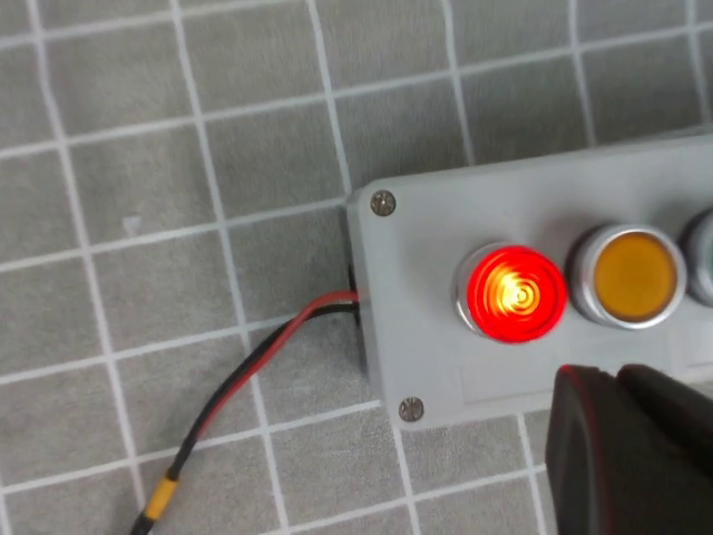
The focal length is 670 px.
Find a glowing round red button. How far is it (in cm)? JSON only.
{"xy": [515, 292], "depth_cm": 16.9}
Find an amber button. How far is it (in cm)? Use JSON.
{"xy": [635, 275], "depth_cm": 17.8}
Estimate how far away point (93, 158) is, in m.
0.239
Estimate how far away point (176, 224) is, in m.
0.242
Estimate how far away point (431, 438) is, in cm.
25.2
